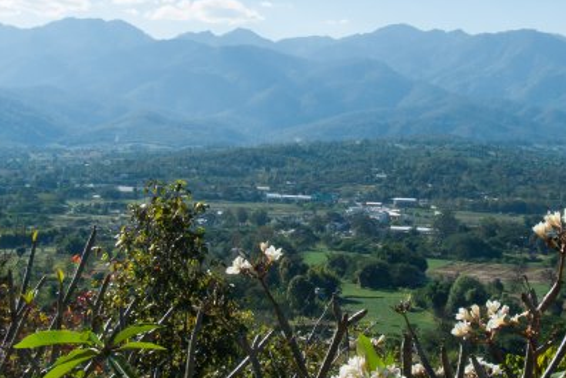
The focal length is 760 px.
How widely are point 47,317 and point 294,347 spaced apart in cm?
469

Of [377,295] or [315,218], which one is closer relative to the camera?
[377,295]

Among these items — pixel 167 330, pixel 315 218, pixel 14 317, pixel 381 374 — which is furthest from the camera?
pixel 315 218

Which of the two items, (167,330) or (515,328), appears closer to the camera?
(515,328)

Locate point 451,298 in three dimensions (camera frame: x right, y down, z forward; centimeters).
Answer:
(684, 446, 3094)

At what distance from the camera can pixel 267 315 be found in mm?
14688

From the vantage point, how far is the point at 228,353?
19.6 ft

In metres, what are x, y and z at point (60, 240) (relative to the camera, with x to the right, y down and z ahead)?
(-10.99, 2.52, 39.11)

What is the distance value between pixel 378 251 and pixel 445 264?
212 inches

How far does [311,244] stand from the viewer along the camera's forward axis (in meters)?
55.3

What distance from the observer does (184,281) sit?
6018 millimetres

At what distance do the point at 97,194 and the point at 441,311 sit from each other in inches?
2249

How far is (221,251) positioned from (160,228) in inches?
1381

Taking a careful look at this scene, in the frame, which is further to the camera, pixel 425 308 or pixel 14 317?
pixel 425 308

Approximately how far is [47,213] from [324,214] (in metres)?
25.5

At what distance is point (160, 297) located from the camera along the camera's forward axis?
587 centimetres

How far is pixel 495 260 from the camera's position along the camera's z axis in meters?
53.6

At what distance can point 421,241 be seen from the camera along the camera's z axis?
5992cm

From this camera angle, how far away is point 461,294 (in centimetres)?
3194

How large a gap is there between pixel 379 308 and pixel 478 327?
31.0m

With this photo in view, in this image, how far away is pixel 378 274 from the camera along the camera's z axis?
134 feet

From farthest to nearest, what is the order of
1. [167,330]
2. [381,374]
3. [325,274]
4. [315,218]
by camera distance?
[315,218] > [325,274] > [167,330] > [381,374]

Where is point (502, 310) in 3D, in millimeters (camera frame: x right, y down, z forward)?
(487, 269, 1682)
